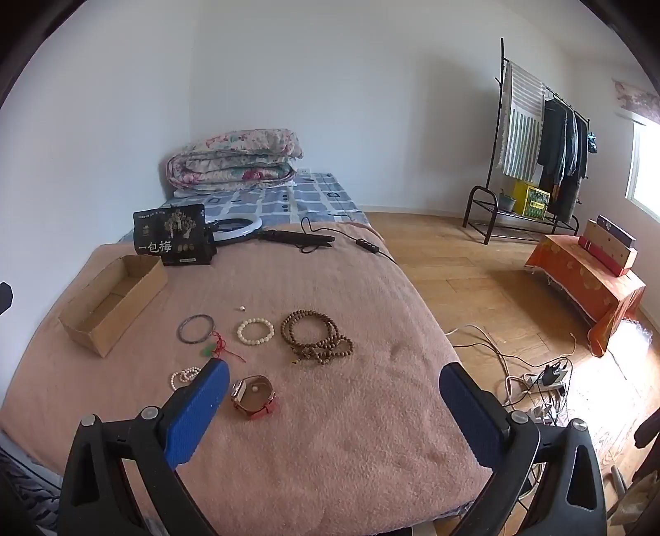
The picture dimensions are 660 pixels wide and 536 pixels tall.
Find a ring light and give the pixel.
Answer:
(234, 227)

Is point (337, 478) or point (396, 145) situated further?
point (396, 145)

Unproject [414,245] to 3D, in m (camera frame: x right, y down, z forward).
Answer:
(0.514, -0.258, 1.514)

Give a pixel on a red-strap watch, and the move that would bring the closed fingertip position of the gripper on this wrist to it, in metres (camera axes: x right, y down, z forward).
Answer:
(253, 396), offset (-0.107, 0.113, 0.180)

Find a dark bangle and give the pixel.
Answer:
(196, 328)

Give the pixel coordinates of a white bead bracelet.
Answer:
(255, 331)

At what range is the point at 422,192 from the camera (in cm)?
191.4

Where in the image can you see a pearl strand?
(183, 377)

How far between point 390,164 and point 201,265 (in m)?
1.666

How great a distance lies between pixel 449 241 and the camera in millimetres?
1600

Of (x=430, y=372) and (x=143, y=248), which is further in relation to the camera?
(x=143, y=248)

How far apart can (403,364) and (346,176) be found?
5.562ft

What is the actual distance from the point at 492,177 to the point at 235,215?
78.33 inches

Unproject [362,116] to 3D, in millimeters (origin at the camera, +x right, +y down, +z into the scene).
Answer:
(218, -1217, 1514)

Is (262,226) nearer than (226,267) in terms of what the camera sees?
No

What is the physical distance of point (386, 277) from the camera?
0.571m

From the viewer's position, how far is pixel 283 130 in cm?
116.9

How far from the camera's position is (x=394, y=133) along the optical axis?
1.609 meters

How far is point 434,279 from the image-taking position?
3.917 feet

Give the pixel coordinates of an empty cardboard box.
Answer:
(111, 303)

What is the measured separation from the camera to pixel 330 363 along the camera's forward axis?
1.205 ft

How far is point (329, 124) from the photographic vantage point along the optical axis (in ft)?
5.004

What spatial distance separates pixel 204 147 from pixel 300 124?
74.8cm
